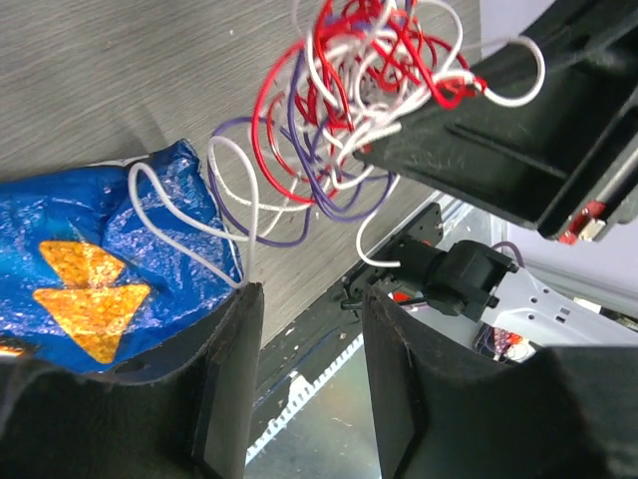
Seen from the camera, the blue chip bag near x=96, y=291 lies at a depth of 273 mm.
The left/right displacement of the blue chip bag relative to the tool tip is 153 mm to the left.
